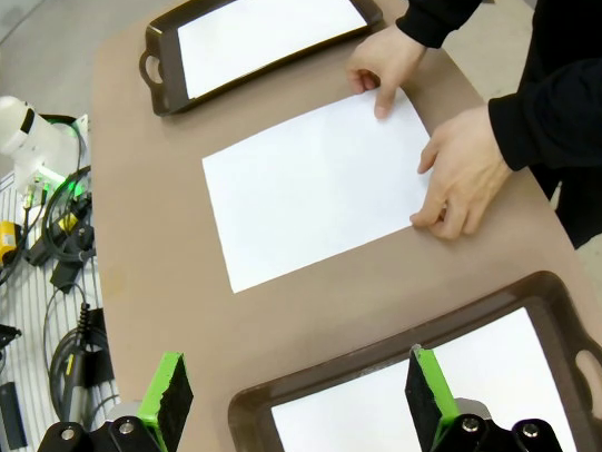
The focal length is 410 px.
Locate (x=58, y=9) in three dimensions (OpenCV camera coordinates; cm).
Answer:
(-190.6, -175.1, 249.0)

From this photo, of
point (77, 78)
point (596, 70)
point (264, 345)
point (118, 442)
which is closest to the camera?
point (118, 442)

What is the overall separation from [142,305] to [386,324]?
289 mm

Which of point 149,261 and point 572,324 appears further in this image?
point 149,261

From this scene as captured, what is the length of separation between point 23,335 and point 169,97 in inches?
21.17

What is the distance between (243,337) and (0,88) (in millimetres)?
3238

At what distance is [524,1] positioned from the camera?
1.400 metres

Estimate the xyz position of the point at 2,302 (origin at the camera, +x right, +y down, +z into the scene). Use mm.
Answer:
(-648, 162, 703)

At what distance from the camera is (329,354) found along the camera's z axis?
386mm

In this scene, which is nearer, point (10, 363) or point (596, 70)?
point (596, 70)

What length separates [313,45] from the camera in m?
0.497

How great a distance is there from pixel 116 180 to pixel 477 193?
0.475 meters

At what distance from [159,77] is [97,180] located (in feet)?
0.628

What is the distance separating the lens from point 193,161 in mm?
510

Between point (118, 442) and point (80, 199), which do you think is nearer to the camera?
point (118, 442)

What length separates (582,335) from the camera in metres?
0.307

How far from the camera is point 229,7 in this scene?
0.606 m

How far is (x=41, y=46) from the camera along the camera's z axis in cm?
231.9

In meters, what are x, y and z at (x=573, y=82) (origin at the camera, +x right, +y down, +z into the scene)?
(0.221, -0.117, 0.262)

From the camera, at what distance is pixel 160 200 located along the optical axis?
506mm

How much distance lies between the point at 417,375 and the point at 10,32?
417.5 centimetres

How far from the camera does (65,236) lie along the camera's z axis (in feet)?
2.125

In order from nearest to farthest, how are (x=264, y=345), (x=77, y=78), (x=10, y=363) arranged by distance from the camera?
1. (x=264, y=345)
2. (x=10, y=363)
3. (x=77, y=78)
